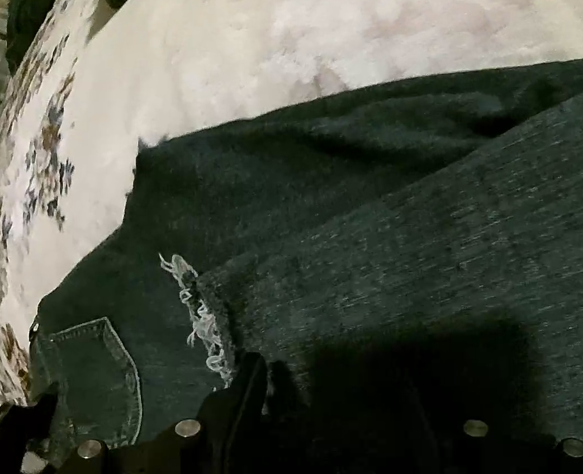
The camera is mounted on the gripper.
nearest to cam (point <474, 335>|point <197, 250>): Point <474, 335>.
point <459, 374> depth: 3.2 inches.
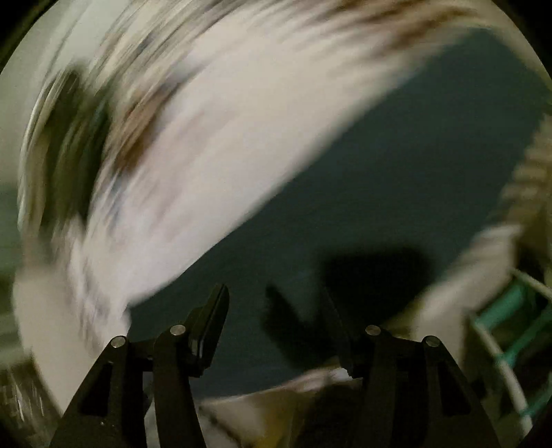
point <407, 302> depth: 3.7 inches.
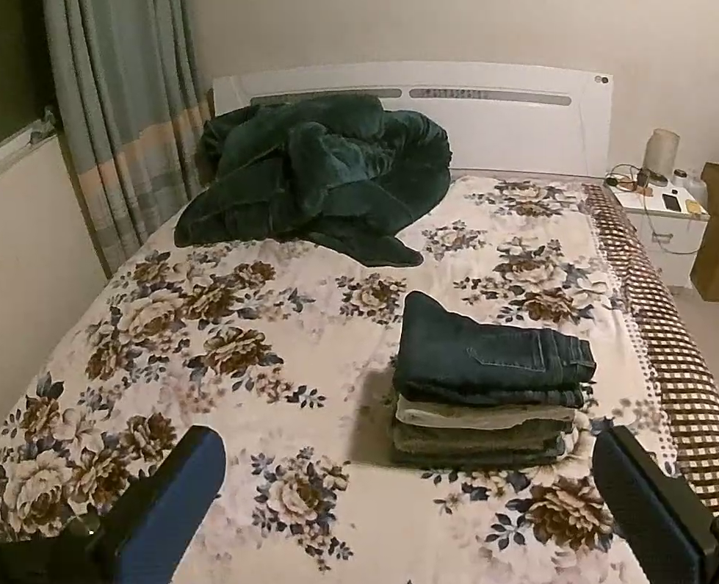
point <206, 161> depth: 79.2 inches.
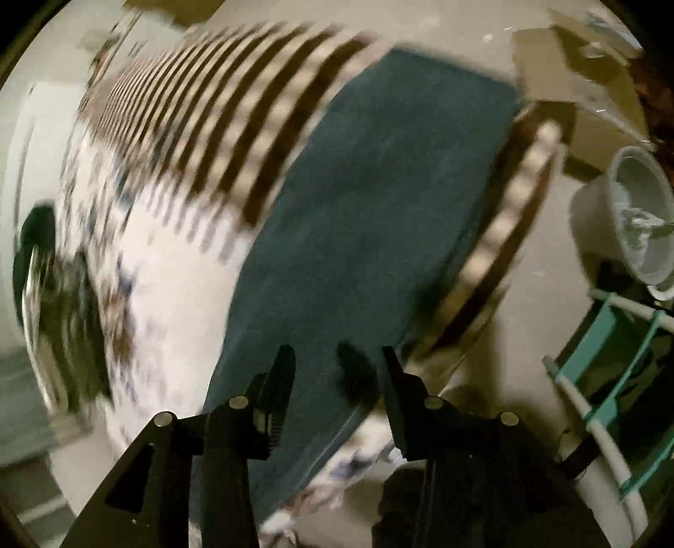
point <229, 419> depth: 2.6 inches.
